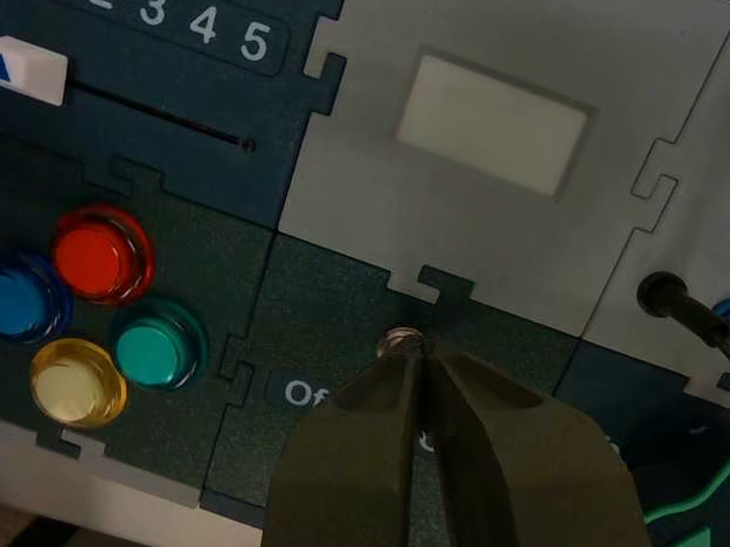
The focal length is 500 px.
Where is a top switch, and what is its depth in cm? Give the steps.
Pixel: (23, 67)
Edge pixels: (14, 90), (30, 44)
Apparent size = √((30 - 14)² + (90 - 44)²) = 49 px
Physical size ≈ 1.4 cm
Distance = focal length · physical size / apparent size = 500 · 1.4 / 49 = 14.3 cm
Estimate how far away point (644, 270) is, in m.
0.152
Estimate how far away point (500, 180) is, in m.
0.149
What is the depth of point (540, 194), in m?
0.149
